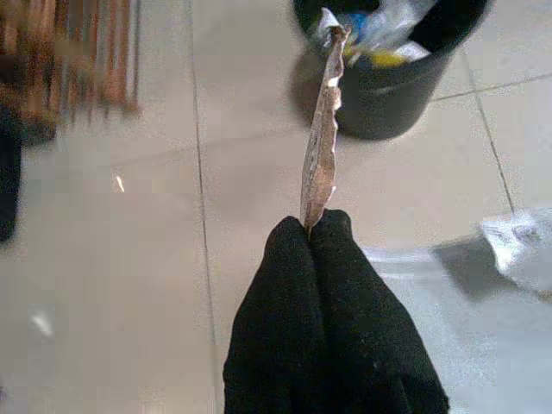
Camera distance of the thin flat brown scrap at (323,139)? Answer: 9.3 cm
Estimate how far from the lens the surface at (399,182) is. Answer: 64.6 cm
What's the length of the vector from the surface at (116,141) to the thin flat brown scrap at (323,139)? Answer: 82.7 cm
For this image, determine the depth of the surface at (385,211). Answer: 63.6 cm
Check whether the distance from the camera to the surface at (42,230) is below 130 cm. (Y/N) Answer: Y
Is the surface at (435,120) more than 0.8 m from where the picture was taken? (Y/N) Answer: N
